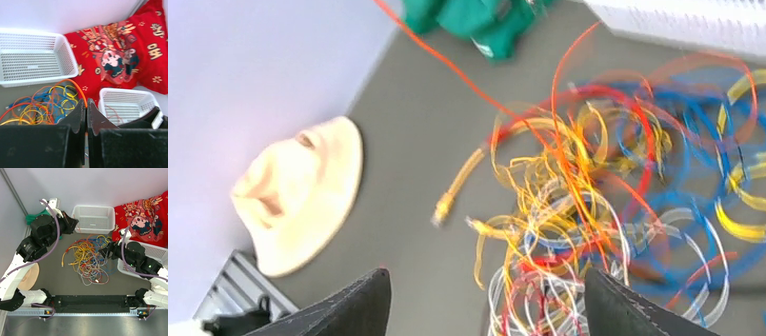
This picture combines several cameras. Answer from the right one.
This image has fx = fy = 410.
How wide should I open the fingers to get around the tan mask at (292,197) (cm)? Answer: 20.4cm.
